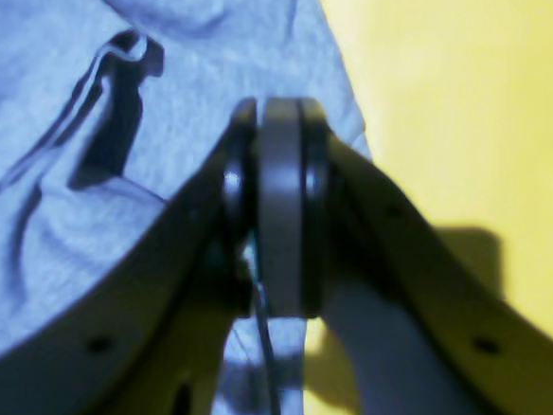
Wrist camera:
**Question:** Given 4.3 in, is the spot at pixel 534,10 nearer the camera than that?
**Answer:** no

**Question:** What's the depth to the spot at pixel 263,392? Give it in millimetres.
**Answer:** The camera is 240 mm from the spot at pixel 263,392.

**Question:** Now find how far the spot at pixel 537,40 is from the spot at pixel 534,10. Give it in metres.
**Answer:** Somewhere around 0.016 m.

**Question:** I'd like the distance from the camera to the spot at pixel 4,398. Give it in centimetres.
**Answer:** The depth is 5.3 cm.

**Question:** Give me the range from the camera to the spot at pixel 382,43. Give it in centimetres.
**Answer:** Its depth is about 25.3 cm.

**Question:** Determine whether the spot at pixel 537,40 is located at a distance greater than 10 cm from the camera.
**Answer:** yes

